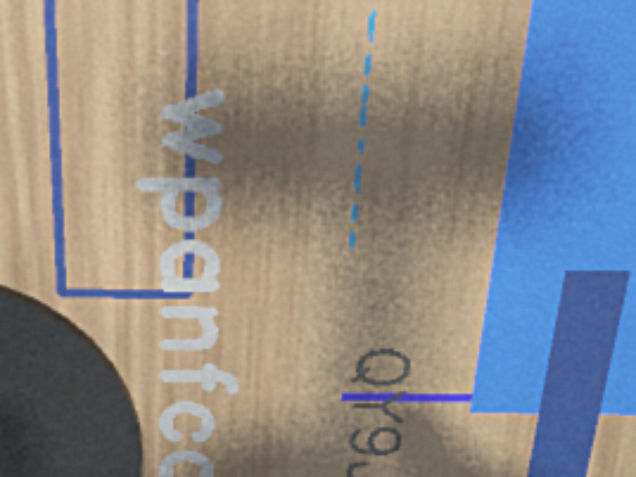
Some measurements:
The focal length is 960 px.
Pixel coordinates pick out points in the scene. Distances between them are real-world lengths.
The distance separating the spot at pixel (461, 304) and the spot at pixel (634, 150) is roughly 4.7 cm.
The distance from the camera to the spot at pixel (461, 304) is 21.7 cm.
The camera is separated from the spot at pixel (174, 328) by 21.0 cm.
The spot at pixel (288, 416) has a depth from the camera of 22.3 cm.
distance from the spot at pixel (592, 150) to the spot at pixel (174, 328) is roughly 9.4 cm
